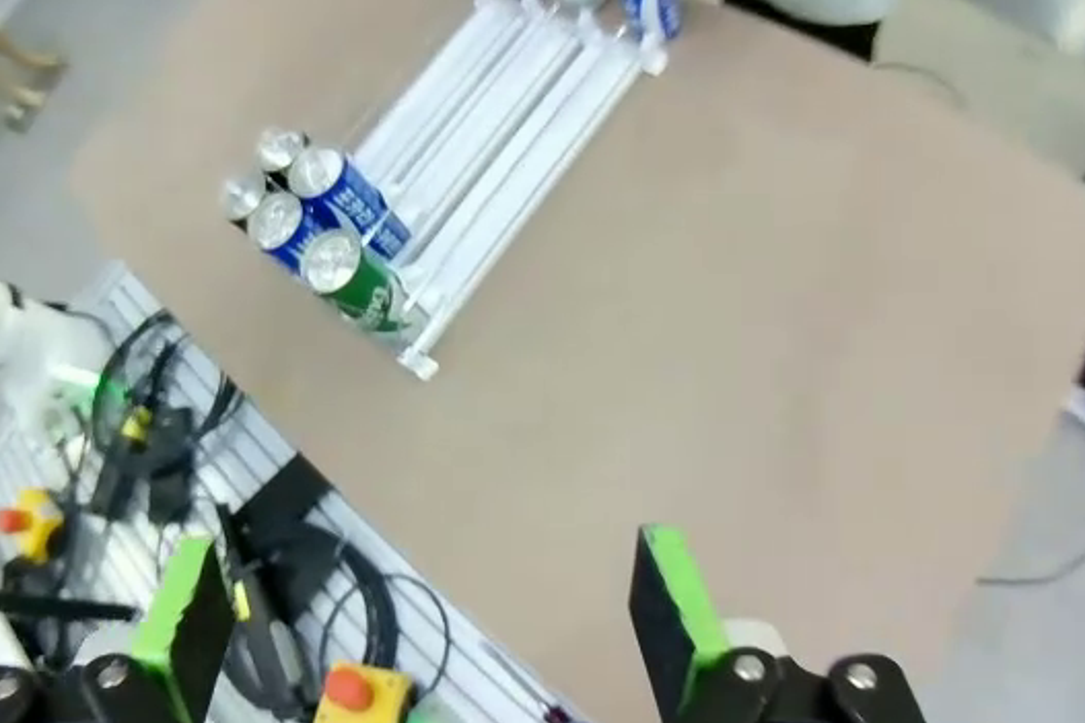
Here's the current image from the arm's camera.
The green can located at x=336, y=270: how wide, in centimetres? 4.9 cm
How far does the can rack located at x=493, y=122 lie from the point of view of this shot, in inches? 28.5 in
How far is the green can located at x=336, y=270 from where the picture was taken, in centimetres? 55.3 cm
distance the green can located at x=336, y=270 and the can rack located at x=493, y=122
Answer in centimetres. 26.4 cm
